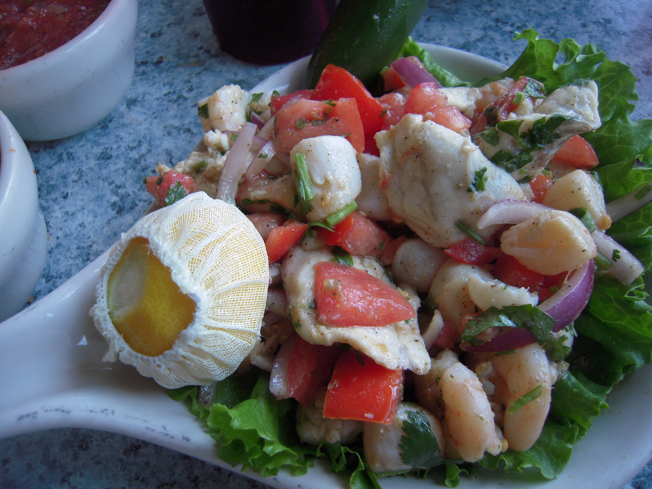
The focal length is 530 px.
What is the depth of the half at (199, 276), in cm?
16.9
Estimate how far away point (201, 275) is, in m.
0.15
